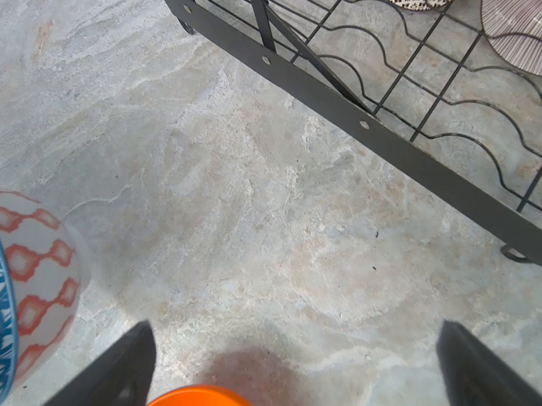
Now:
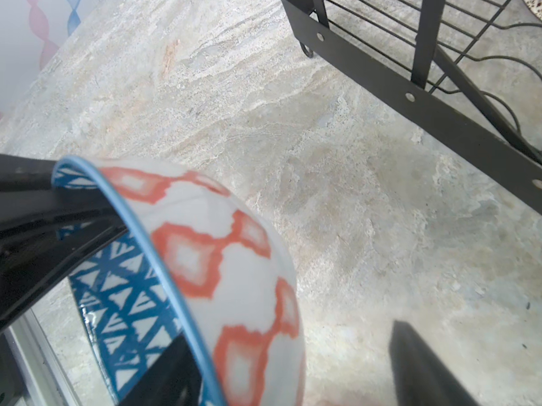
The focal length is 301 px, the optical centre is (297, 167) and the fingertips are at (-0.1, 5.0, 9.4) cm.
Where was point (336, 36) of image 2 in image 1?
[201, 8]
